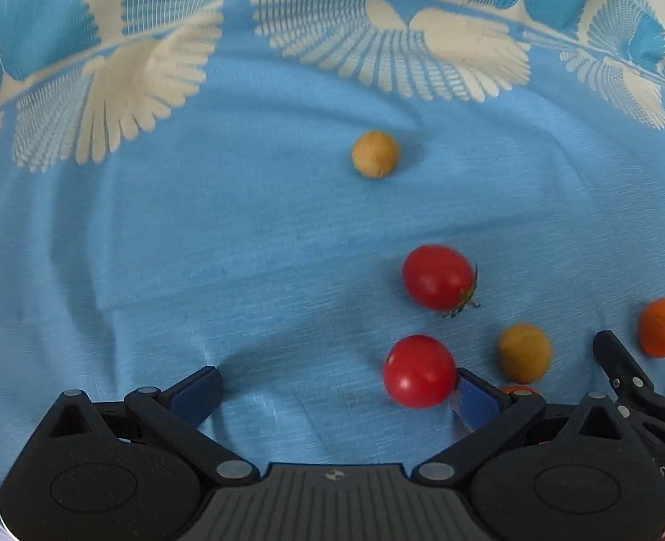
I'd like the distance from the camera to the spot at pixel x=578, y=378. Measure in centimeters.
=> 13.9 centimeters.
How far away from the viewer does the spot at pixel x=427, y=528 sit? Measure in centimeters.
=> Roughly 4.1 centimeters from the viewpoint.
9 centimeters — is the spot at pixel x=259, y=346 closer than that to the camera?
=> No.
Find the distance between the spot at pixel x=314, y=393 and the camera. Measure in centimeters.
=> Roughly 13.8 centimeters.
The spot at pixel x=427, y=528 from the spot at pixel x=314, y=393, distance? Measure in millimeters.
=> Just about 100 millimeters.
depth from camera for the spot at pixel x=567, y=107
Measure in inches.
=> About 8.9 inches from the camera.
